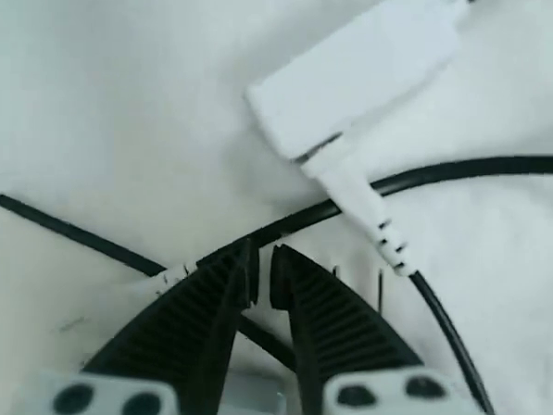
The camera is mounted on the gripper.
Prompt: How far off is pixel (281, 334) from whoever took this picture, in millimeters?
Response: about 134 millimeters

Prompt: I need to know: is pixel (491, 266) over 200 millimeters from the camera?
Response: no

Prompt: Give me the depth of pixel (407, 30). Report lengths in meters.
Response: about 0.100 meters

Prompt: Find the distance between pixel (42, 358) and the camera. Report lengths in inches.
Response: about 6.0 inches

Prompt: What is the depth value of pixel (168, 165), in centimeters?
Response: about 13.7 centimeters

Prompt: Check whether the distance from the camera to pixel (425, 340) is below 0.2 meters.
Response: yes

